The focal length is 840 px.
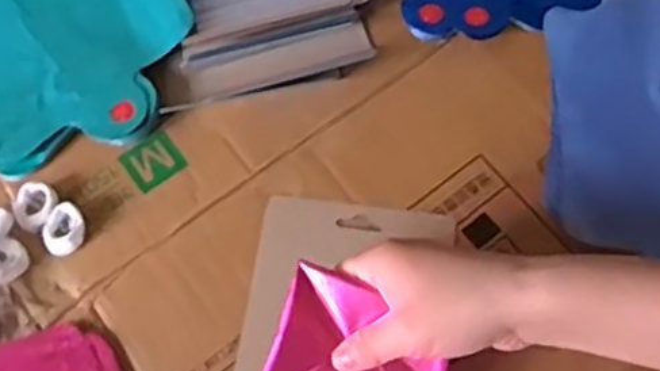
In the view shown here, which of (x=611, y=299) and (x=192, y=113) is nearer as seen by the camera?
(x=611, y=299)

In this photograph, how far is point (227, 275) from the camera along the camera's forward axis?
506 millimetres

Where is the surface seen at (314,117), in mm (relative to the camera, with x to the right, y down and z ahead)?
(-10, -44, 542)

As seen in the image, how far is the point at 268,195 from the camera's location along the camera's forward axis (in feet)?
1.722

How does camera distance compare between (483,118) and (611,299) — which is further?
(483,118)

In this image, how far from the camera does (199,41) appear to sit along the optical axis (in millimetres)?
555

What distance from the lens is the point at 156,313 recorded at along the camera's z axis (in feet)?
1.634

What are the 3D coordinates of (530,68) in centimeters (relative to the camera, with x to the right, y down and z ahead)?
(13.4, -7.8, 55.3)

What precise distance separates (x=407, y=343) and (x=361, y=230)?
112 millimetres

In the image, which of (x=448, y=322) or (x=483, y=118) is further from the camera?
(x=483, y=118)

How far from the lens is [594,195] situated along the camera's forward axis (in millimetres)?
509

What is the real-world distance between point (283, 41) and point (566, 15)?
0.194 meters

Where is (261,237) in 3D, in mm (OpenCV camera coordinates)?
(-41, 31, 515)

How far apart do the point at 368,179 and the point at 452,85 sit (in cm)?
8.8

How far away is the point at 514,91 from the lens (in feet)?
1.800

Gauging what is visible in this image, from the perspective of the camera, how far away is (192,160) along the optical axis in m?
0.539

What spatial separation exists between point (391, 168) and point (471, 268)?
135 mm

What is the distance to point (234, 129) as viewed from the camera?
54.3 centimetres

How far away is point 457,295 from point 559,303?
0.154ft

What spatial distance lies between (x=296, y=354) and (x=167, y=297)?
95 millimetres

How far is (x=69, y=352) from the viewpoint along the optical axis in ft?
1.608
